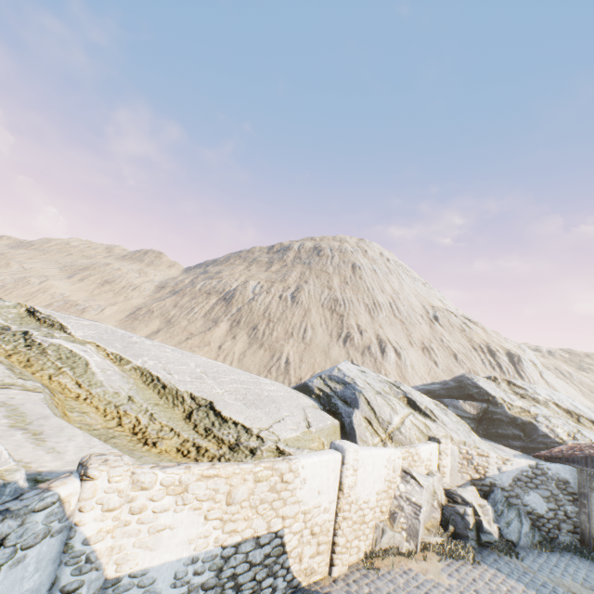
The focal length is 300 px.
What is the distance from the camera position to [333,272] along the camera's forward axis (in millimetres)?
71562

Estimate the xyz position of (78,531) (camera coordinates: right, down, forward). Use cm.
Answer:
(-331, 354, 449)

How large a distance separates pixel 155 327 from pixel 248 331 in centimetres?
1677

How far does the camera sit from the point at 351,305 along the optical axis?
58.9m

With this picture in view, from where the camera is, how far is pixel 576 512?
39.6 ft

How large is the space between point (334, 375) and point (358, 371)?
12.0ft

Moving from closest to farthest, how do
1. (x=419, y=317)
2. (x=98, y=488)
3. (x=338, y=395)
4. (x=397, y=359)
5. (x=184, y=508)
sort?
1. (x=98, y=488)
2. (x=184, y=508)
3. (x=338, y=395)
4. (x=397, y=359)
5. (x=419, y=317)

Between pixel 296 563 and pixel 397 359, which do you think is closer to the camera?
pixel 296 563

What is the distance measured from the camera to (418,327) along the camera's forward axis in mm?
58031

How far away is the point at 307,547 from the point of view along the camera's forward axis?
25.0 ft

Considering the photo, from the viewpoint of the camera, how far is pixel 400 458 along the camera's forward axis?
10695mm

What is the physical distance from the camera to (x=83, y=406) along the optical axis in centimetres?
877

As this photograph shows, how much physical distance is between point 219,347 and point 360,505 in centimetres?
3948

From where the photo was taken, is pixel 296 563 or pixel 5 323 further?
pixel 5 323

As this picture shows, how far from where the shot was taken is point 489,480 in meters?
12.5

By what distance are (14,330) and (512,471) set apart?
1986cm

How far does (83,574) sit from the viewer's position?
4500 millimetres

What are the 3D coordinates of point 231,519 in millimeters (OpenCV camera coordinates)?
(-1385, 4704, 6285)

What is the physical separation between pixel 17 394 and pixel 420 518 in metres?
12.5

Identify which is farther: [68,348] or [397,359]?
[397,359]

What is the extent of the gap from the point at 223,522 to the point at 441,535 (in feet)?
28.7

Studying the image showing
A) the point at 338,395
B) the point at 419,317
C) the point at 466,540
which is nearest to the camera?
the point at 466,540

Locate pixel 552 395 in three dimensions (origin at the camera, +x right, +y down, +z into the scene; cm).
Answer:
(2295, 887, 2666)
